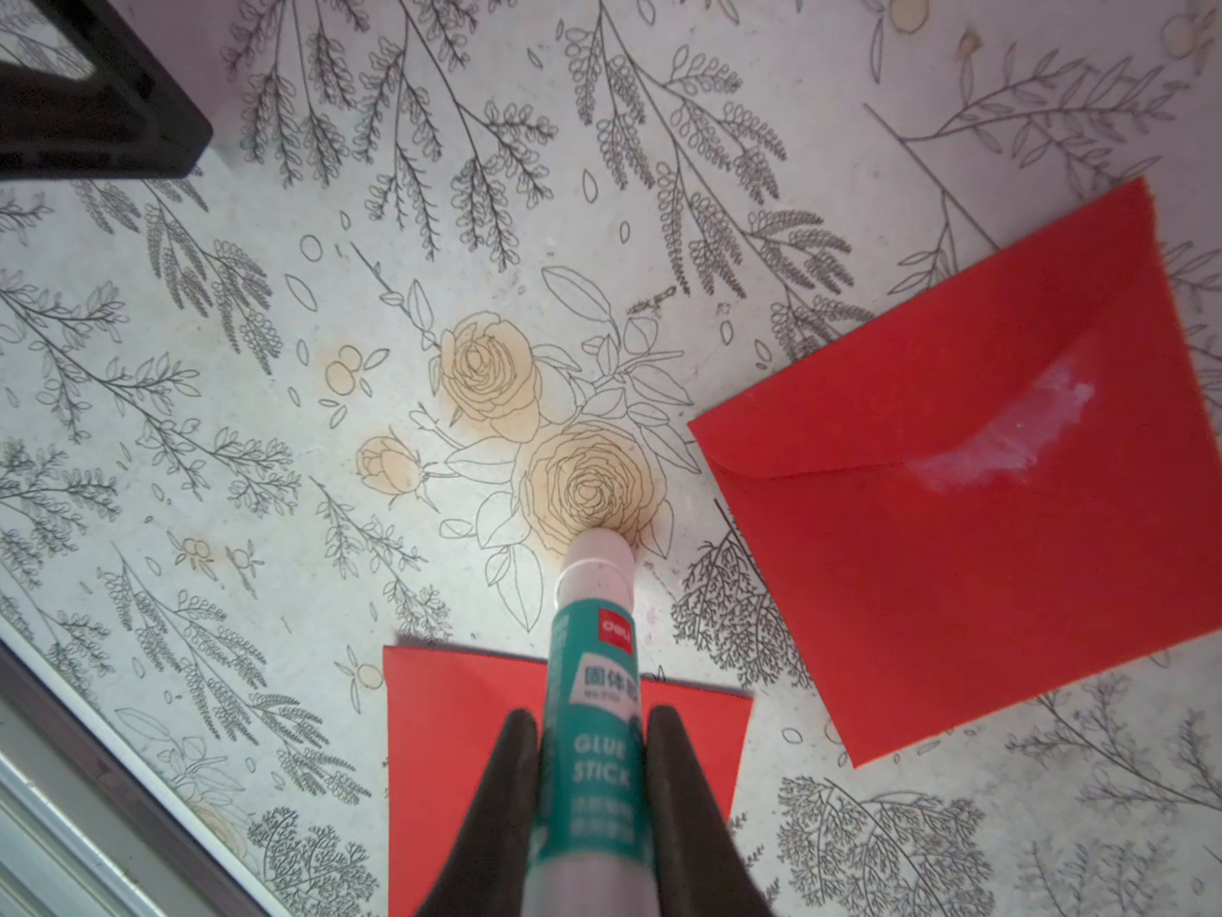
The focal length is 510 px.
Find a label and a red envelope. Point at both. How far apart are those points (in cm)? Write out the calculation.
Label: at (594, 794), depth ≈ 7.0 cm
Red envelope: at (971, 479), depth ≈ 12.7 cm
Difference in the image plane ≈ 10.1 cm
Depth difference = 12.7 − 7.0 = 5.7 cm
Distance = √(difference in the image plane² + depth difference²) = √(10.1² + 5.7²) = 11.6 cm
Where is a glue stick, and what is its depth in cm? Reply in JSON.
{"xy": [589, 867], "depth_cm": 6.3}
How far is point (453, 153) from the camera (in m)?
0.120
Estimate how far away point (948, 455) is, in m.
0.126
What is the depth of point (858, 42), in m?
0.110
